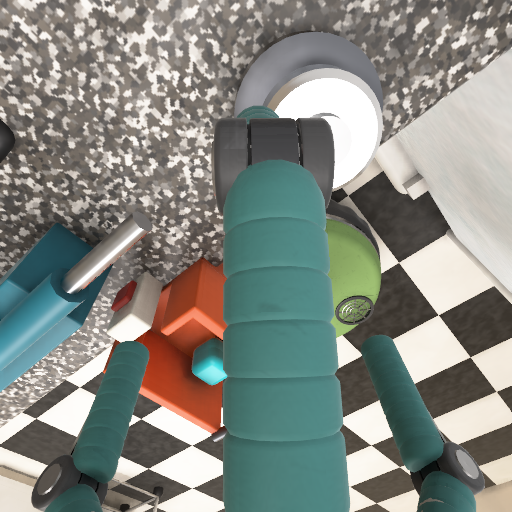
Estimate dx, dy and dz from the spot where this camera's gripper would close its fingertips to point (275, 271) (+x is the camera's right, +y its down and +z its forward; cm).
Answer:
(0.2, -1.1, -9.1)

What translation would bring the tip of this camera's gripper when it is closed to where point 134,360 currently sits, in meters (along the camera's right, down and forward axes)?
(-0.046, 0.026, 0.003)

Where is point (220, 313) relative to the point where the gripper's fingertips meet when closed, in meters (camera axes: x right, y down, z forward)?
(-0.028, 0.032, 0.146)

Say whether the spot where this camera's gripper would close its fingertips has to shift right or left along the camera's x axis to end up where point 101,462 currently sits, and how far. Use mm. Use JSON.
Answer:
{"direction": "left", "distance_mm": 45}

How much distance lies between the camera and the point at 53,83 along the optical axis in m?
0.231

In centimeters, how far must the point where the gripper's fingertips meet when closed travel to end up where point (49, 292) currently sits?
14.7

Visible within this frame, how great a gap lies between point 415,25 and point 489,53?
55 millimetres

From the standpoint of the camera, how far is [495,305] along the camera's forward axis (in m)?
1.608

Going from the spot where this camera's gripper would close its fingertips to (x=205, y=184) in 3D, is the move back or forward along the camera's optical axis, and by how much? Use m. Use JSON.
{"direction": "forward", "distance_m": 0.144}

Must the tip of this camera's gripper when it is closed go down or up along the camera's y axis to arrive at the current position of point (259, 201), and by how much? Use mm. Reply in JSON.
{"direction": "up", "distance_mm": 20}

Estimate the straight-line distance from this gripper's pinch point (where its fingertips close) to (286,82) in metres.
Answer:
0.114

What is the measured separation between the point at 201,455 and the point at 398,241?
1793mm

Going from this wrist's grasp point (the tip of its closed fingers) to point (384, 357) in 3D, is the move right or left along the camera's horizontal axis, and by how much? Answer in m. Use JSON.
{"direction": "right", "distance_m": 0.049}

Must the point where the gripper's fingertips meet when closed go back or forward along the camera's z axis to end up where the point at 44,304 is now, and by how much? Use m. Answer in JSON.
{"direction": "forward", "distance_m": 0.083}

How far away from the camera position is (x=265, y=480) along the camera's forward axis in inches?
1.35

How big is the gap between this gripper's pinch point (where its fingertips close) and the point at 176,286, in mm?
185

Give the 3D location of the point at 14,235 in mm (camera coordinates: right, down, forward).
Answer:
(-199, -17, 292)

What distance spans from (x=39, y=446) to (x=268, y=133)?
267.4cm

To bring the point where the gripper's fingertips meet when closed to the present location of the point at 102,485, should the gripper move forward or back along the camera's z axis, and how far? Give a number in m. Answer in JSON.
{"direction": "back", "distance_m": 0.024}

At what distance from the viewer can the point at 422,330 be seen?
1.674m
